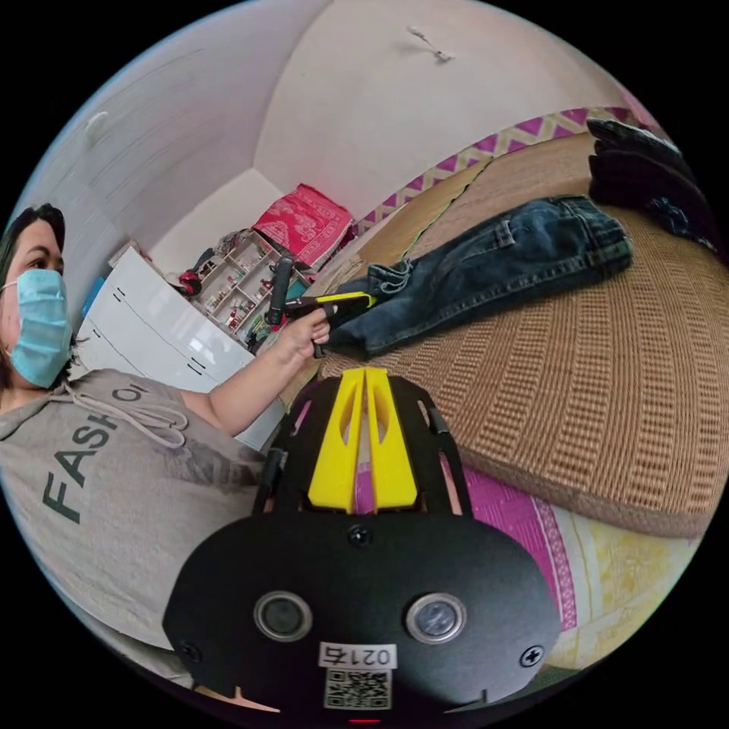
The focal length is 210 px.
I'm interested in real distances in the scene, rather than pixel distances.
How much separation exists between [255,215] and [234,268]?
1.085 metres

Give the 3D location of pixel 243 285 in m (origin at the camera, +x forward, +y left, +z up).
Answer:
(3.030, 2.061, 1.405)

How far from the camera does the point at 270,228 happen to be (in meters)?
2.675

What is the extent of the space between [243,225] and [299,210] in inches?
43.70

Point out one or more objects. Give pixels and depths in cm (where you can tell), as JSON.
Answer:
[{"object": "red bag", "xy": [304, 220], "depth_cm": 278.7}, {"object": "grey hoodie", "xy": [99, 471]}]

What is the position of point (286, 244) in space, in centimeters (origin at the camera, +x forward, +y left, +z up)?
(279.9, 124.3, 191.7)

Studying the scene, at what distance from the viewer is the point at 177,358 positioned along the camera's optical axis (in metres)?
2.252

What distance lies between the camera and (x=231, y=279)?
2978 mm

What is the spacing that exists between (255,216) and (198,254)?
46.89 inches

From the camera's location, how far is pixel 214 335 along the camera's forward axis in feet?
8.150

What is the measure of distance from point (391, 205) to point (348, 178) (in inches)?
30.12

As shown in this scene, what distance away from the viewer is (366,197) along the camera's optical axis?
2480 mm

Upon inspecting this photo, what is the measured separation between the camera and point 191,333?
232.0cm

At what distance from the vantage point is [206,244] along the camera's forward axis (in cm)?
266.5

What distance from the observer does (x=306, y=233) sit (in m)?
2.836
